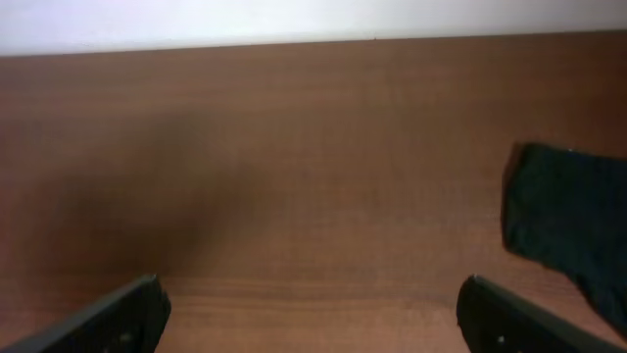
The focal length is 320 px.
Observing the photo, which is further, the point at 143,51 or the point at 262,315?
the point at 143,51

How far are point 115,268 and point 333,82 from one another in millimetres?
357

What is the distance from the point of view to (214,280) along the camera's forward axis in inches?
12.61

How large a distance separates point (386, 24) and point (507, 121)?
0.792 feet

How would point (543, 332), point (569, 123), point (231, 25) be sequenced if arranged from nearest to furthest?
1. point (543, 332)
2. point (569, 123)
3. point (231, 25)

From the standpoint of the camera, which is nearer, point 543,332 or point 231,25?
point 543,332

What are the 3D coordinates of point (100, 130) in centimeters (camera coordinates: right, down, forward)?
(-28.4, -6.0, 42.7)

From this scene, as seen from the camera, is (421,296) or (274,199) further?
(274,199)

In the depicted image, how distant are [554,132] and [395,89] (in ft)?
0.689

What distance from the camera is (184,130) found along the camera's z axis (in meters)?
0.423

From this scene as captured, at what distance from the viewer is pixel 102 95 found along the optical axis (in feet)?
1.510

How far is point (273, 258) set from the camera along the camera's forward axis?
1.086 feet

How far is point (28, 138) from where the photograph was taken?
423 mm

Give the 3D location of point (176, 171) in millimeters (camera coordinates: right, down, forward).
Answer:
(-164, -5, 390)

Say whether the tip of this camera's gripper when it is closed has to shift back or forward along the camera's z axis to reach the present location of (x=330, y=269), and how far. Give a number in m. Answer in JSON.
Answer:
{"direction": "forward", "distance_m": 0.229}

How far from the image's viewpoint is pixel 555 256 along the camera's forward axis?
0.322m

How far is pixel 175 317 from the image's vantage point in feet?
0.997

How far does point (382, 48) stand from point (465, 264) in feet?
1.117

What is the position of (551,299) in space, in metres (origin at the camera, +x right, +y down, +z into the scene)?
(0.231, 0.119, 0.303)

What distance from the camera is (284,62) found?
1.595 ft

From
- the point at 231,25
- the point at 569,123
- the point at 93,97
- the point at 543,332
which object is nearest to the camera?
the point at 543,332

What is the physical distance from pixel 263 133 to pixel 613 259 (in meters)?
0.406

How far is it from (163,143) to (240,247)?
0.598ft

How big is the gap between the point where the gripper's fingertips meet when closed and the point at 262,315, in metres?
0.235

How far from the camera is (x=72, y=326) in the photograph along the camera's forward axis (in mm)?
63

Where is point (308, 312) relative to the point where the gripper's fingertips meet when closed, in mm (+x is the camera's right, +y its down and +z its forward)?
(-2, 96, 208)

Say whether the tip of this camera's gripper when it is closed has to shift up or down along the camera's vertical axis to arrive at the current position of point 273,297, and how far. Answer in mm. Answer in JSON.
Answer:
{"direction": "down", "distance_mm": 85}
